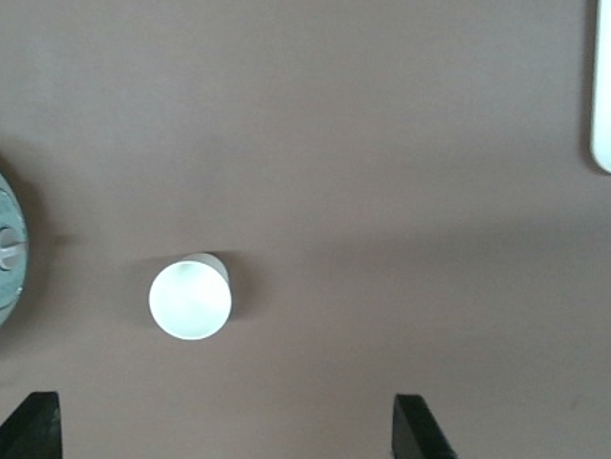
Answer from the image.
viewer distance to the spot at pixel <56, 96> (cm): 56.5
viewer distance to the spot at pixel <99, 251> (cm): 59.7
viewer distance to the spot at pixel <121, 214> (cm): 59.1
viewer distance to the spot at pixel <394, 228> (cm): 60.9
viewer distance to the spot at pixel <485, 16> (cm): 57.7
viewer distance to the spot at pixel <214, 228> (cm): 59.9
